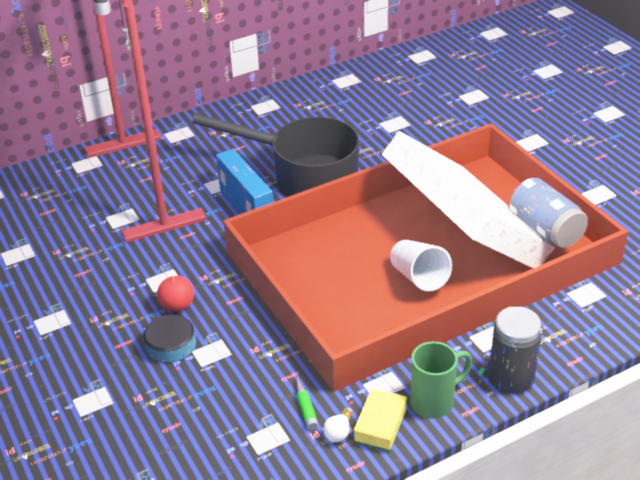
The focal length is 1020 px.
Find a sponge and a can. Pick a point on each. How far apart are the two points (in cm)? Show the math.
Sponge: pixel (380, 420), depth ~ 154.6 cm
Can: pixel (169, 338), depth ~ 168.9 cm
Difference across the image ~ 35.7 cm
Depth difference = 168.9 - 154.6 = 14.3 cm
Distance = sqrt(difference across the image**2 + depth difference**2) = sqrt(35.7**2 + 14.3**2) = 38.5 cm
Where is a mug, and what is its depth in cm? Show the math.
Pixel: (437, 387)
Edge pixels: (422, 416), (447, 345)
Size in the image = sqrt((447 - 422)**2 + (416 - 345)**2) = 75 px
Physical size ~ 11.7 cm
Depth = focal length * physical size / size in the image = 1020 * 11.7 / 75 = 159.1 cm
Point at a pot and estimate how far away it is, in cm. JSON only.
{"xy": [302, 149], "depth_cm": 211.1}
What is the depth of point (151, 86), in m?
2.198
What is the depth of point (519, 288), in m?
1.733
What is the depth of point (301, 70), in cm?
237.6
